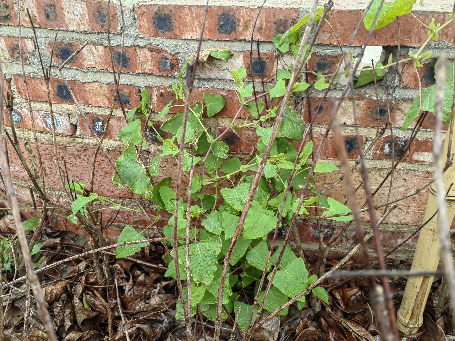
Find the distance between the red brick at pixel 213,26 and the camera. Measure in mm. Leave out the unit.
650
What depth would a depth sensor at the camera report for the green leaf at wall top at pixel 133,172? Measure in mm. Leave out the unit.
613
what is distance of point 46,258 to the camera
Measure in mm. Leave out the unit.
803
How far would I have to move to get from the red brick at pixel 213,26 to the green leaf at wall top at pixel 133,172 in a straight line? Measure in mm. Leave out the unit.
253
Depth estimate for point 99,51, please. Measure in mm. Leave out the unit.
696
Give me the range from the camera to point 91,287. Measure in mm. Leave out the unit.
742
